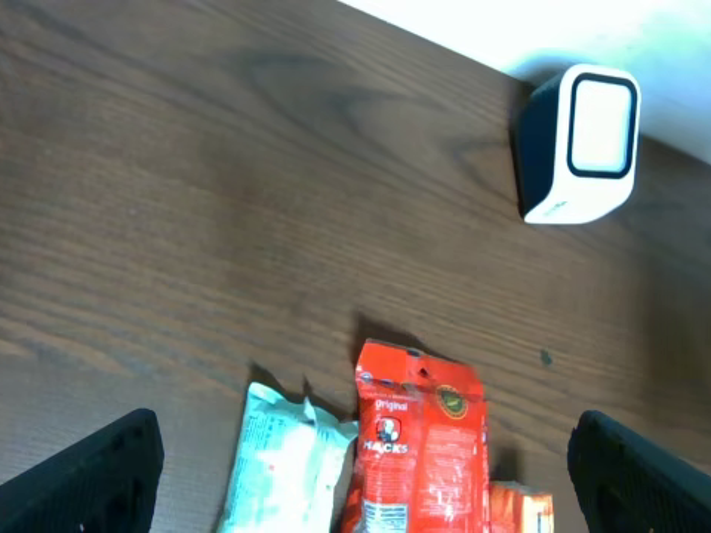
in the picture how much farther away the spot at pixel column 502, row 339 is than the spot at pixel column 403, row 385
I need it in mm. Reply in plain English.

The spot at pixel column 502, row 339 sits 69mm further back.

Does the spot at pixel column 342, row 219 fall at a range of less than 800mm from the camera? Reply YES or NO.

YES

I want the depth gap: how far behind the spot at pixel column 19, row 341 is the spot at pixel column 387, row 117? I need it in mm. Reply in plain English.

Approximately 120mm.

